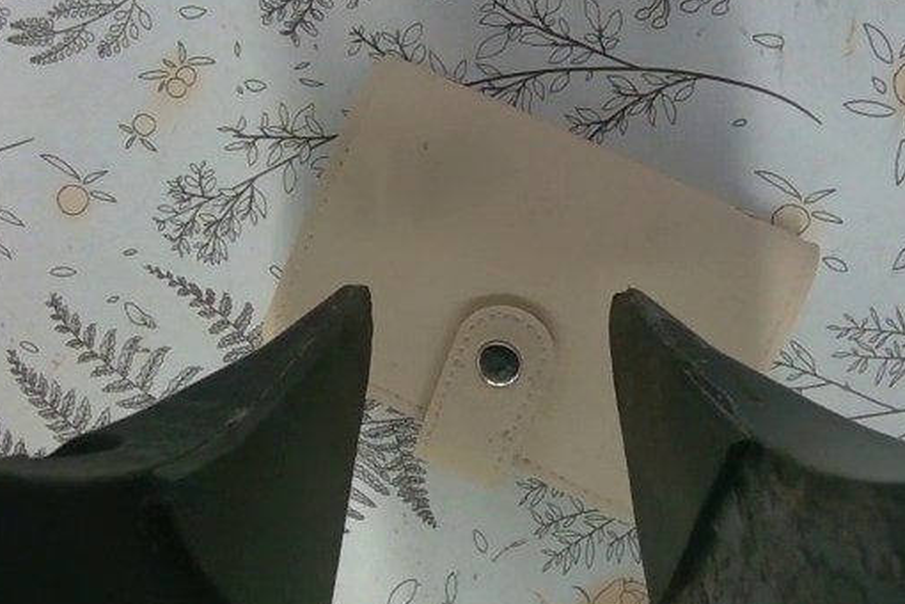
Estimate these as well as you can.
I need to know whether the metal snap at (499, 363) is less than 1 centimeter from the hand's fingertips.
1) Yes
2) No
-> 2)
